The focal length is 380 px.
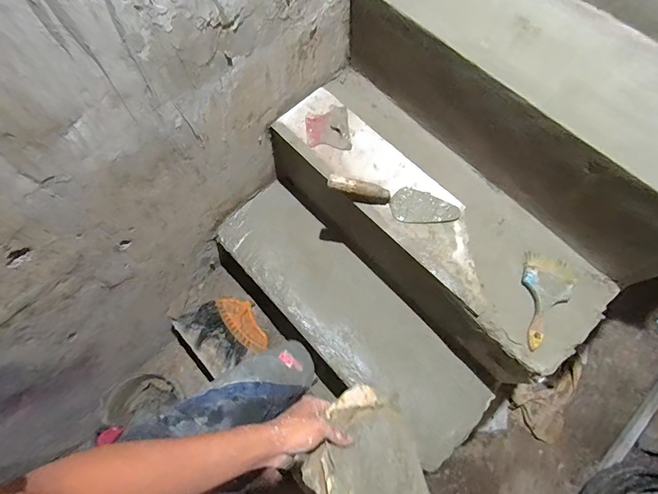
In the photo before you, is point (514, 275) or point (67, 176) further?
point (514, 275)

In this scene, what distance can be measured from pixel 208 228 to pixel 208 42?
567 mm

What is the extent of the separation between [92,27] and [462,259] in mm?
778

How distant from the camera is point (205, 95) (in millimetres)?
753

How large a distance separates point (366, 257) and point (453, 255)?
29.0 cm

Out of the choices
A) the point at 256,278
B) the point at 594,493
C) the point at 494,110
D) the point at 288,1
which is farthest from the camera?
the point at 594,493

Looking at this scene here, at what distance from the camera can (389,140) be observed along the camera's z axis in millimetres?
983

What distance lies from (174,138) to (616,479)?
1.958 meters

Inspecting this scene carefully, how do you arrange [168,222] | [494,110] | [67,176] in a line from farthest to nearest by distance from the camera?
[168,222], [494,110], [67,176]

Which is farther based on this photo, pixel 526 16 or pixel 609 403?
pixel 609 403

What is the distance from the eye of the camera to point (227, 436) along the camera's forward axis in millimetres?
482

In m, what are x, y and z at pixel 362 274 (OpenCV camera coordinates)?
(0.100, 0.082, 1.136)

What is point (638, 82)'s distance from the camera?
72.5cm

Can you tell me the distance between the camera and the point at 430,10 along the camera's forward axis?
782 millimetres

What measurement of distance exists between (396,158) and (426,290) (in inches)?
13.55

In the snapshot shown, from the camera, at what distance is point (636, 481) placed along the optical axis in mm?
1503

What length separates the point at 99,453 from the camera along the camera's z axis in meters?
0.404

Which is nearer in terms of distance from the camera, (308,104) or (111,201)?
(111,201)

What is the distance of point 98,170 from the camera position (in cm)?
70.3

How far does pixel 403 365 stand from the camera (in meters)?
1.011

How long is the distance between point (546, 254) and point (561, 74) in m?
0.362

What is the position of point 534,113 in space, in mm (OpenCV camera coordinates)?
(398, -259, 744)

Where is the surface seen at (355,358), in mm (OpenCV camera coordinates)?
(70, 295, 1019)
